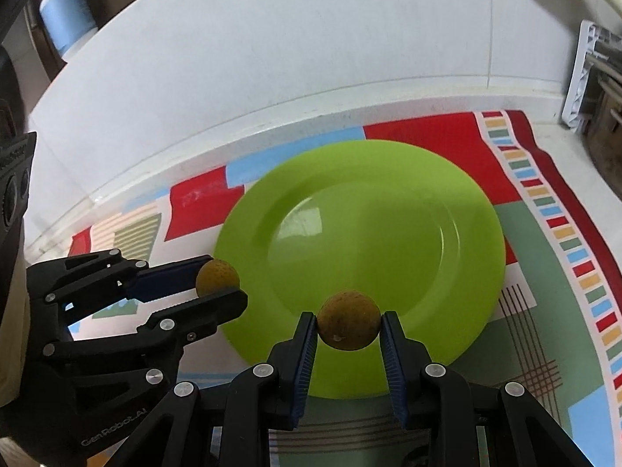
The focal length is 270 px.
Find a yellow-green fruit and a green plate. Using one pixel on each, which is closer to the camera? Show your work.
Yellow-green fruit: pixel (350, 318), depth ≈ 11.0 cm
Green plate: pixel (386, 221), depth ≈ 20.5 cm
Compare the depths: 11.0 < 20.5
Answer: yellow-green fruit
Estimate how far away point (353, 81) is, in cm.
23.7
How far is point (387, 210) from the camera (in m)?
0.21
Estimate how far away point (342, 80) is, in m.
0.23
